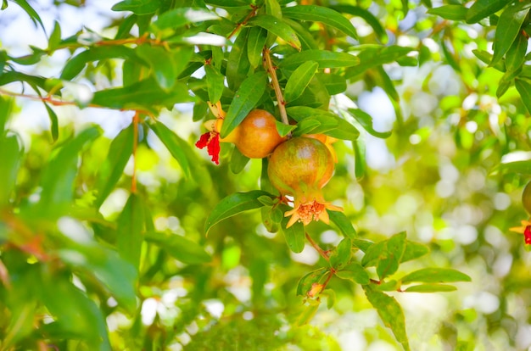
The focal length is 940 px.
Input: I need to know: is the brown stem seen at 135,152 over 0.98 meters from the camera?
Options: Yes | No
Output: No
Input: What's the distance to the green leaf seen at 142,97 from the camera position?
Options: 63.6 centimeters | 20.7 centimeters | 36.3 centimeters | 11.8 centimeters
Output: 63.6 centimeters
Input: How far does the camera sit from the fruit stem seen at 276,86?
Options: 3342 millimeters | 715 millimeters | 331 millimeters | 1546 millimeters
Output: 715 millimeters
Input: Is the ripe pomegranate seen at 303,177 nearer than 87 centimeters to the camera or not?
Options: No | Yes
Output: Yes
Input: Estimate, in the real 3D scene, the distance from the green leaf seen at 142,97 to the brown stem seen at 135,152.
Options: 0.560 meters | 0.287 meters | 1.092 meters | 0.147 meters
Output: 0.147 meters
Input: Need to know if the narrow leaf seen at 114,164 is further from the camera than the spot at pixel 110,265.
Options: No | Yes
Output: Yes
